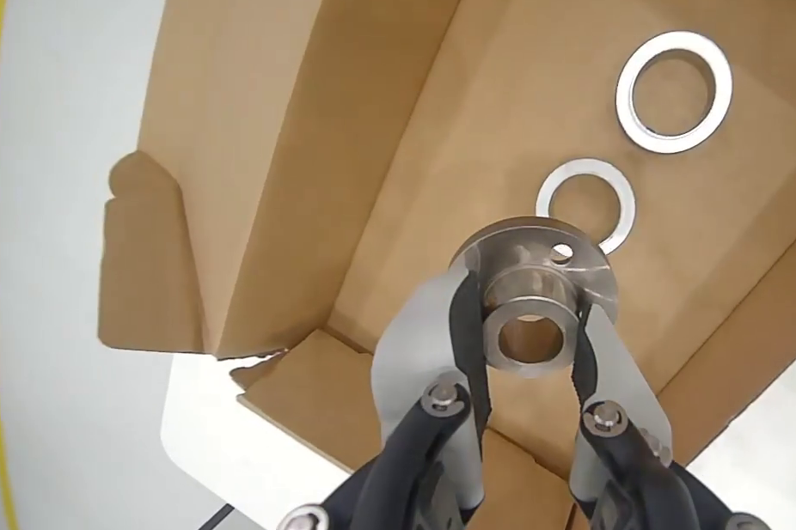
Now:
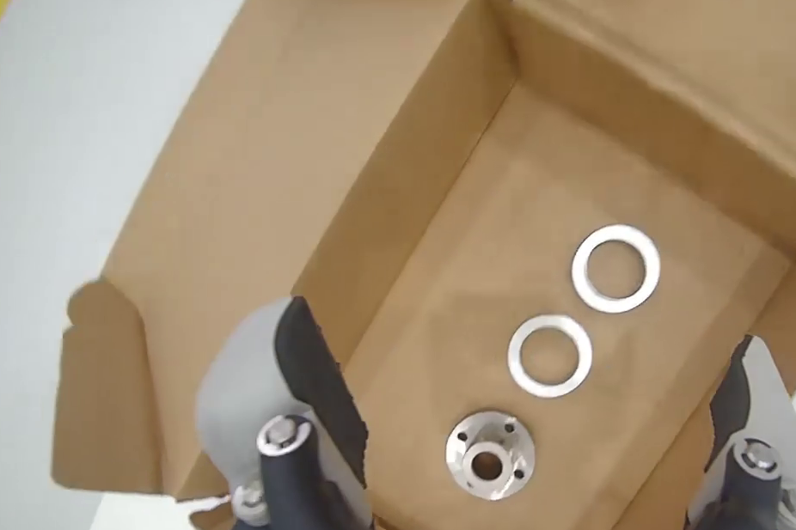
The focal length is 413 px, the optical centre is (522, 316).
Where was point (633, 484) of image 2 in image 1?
[677, 358]
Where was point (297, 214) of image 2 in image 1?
[277, 41]
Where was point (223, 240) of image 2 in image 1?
[223, 90]
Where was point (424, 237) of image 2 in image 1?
[434, 66]
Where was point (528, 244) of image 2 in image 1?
[560, 65]
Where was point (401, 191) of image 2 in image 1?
out of view
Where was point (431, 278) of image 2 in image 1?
[447, 119]
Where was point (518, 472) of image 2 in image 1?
hidden
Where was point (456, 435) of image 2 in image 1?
hidden
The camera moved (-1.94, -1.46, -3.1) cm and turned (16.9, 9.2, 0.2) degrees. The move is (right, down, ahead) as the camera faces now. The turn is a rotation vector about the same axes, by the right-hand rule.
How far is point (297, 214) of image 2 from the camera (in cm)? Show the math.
In image 1: (277, 41)
Lens distortion: too large to triangulate
Estimated depth ~ 21.5 cm
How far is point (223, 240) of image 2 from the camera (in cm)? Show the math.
In image 1: (223, 90)
Lens distortion: too large to triangulate
Estimated depth ~ 26.1 cm
